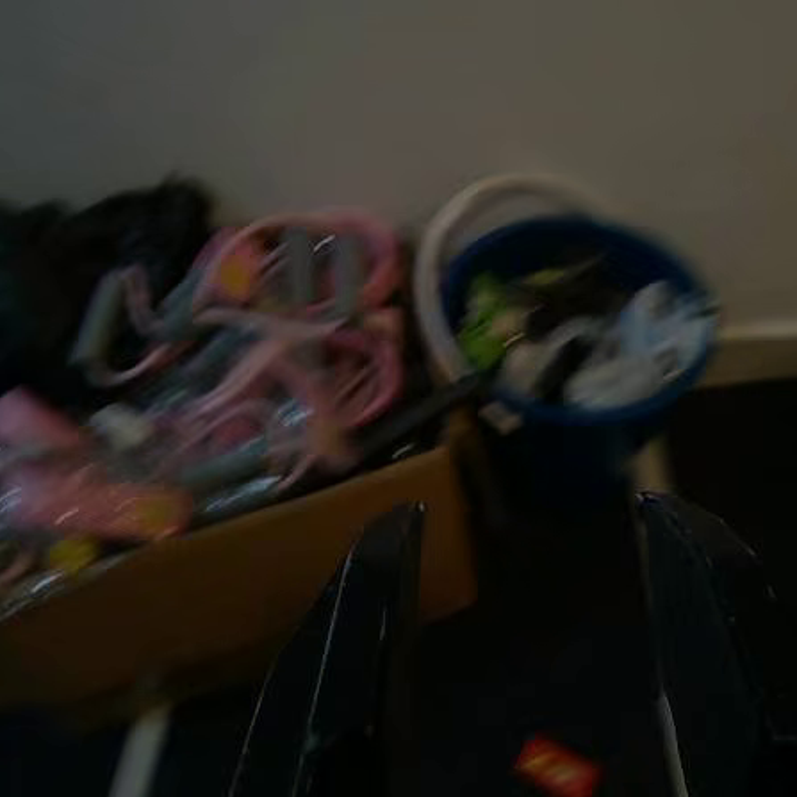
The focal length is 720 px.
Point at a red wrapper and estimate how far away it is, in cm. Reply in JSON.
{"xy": [553, 769], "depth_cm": 77.3}
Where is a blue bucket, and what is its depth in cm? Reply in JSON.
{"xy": [576, 355], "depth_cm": 77.8}
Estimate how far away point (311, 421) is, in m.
0.651
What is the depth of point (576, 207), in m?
0.868
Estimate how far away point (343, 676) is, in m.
0.072
